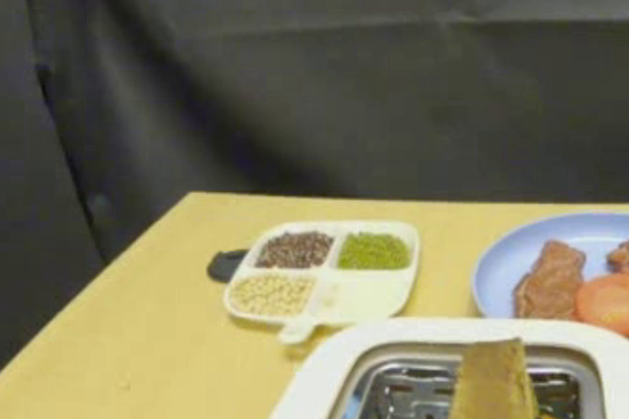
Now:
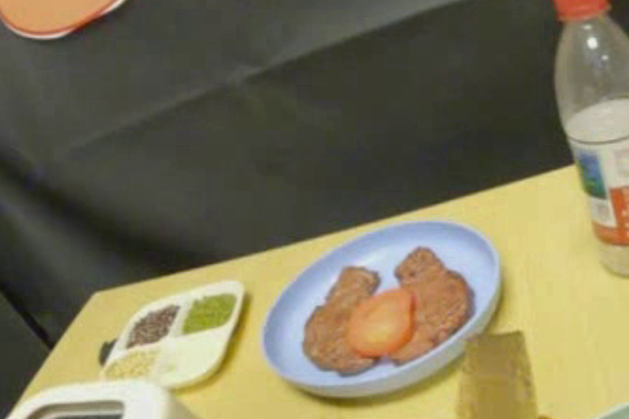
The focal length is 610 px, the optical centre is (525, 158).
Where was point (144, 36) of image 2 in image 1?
out of view
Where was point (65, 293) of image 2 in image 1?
[138, 180]
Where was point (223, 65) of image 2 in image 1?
[438, 6]
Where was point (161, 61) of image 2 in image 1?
out of view
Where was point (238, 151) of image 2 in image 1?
[414, 97]
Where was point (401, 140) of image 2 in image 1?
[583, 134]
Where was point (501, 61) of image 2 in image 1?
out of view
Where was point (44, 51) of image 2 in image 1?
out of view
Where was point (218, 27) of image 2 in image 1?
out of view
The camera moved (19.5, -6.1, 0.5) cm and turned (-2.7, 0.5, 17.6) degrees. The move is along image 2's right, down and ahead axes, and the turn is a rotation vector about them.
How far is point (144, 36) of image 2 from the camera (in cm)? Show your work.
Match in image 1: out of view, so can't triangulate
Depth ≈ 62.2 cm
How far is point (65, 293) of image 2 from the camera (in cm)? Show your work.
Match in image 1: (138, 180)
Lens distortion: too large to triangulate
Depth ≈ 71.0 cm
